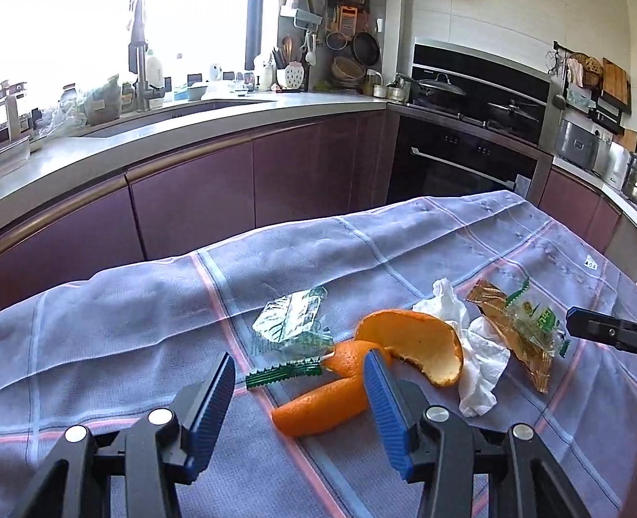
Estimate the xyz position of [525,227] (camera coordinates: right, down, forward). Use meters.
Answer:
(0.363, -0.061, 0.442)

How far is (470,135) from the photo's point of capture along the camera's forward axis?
128.5 centimetres

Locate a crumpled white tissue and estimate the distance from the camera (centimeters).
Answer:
[482,360], 19.8 centimeters

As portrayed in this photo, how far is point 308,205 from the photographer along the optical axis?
106.4 cm

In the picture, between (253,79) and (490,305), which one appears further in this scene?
(253,79)

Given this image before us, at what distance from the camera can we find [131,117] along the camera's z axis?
0.76 m

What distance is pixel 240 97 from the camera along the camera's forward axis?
105.4cm

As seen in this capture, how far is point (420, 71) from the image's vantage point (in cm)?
158.2

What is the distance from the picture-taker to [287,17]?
49.14 inches

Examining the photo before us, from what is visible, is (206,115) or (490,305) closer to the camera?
(490,305)

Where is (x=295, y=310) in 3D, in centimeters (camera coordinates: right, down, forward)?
(-1.5, 3.4, 20.1)

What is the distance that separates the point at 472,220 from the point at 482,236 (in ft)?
0.12

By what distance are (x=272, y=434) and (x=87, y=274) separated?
0.45m

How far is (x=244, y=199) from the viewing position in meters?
0.74

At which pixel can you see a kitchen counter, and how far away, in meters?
[217,118], 0.565 meters

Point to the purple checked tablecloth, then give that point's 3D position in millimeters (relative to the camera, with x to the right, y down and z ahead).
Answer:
(109,316), at (-163, 42, 193)

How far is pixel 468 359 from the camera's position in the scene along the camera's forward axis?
0.619 ft

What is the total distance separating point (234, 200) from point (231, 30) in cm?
118.8

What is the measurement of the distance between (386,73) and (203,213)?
1.71m

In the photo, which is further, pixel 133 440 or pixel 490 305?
pixel 490 305

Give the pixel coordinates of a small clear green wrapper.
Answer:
(289,323)
